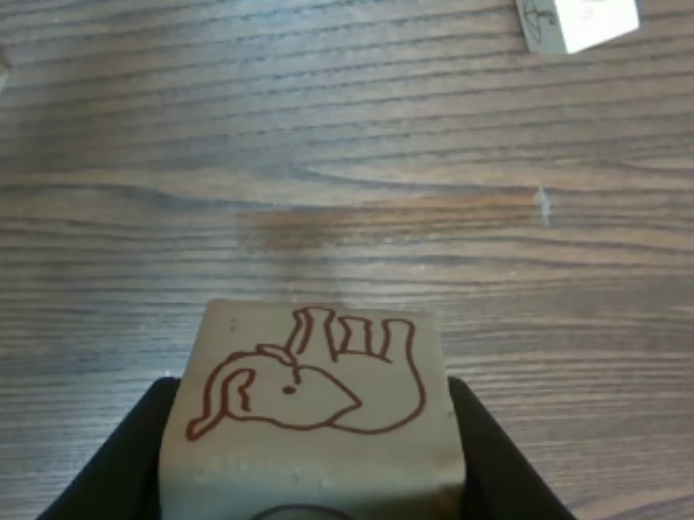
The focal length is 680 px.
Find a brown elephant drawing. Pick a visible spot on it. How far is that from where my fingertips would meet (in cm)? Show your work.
Where the fingertips would meet: at (285, 418), depth ≈ 9.5 cm
Brown elephant drawing: at (328, 382), depth ≈ 7.9 cm
Ahead = object depth − fingertip depth = 7.9 − 9.5 = -1.6 cm
Right of the fingertips ≈ 0.5 cm
Down from the fingertips ≈ -1.0 cm
Total distance = √(ahead² + right² + down²) = √((-1.6)² + 0.5² + (-1.0)²) = 2.0 cm
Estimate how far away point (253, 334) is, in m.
0.087
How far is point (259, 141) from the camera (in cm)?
25.8
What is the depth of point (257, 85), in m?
0.253
